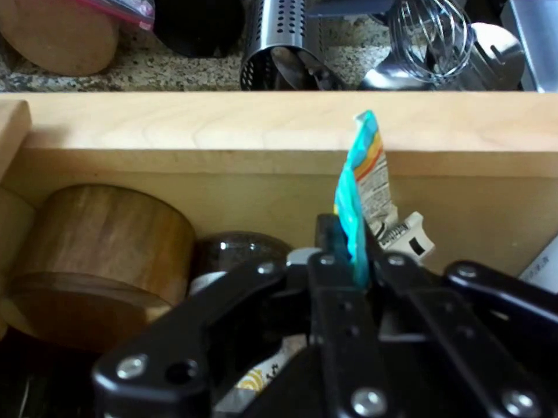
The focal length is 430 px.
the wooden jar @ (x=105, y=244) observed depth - 213 mm
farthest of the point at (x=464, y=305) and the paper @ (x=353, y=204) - The paper @ (x=353, y=204)
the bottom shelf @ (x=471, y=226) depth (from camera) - 251 mm
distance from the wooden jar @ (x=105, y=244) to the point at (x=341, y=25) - 611 mm
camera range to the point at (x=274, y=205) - 242 mm
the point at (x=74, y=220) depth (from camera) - 219 mm
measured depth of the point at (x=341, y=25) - 700 mm
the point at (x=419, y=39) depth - 501 mm
